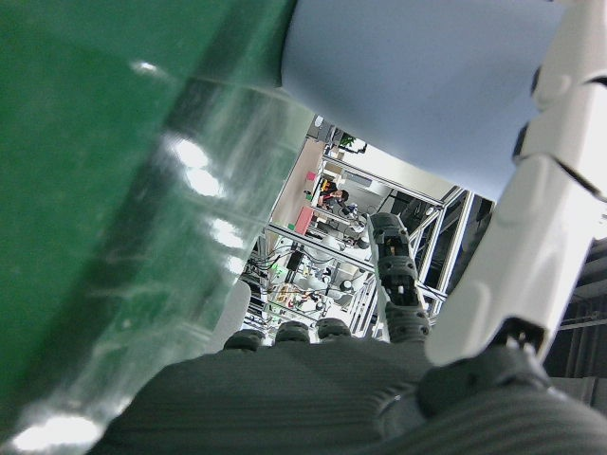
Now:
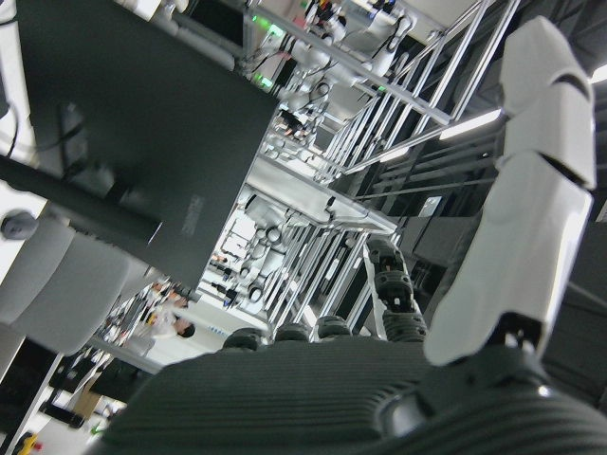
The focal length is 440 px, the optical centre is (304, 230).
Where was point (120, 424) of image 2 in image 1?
on the gripper
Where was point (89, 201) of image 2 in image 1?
out of view
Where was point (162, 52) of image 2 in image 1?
out of view
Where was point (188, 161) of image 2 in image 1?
out of view
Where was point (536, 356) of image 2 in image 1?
on the gripper
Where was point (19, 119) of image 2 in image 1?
out of view
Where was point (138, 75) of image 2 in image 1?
out of view
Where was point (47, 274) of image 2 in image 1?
out of view
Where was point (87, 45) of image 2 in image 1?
out of view
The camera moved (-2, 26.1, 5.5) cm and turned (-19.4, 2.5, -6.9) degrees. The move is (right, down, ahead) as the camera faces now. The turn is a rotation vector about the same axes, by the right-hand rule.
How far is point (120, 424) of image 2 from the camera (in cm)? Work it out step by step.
In image 1: it moves with the camera, so can't triangulate
Depth: about 8.0 cm
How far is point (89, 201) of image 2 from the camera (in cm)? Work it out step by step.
In image 1: out of view, so can't triangulate
Depth: about 59.7 cm
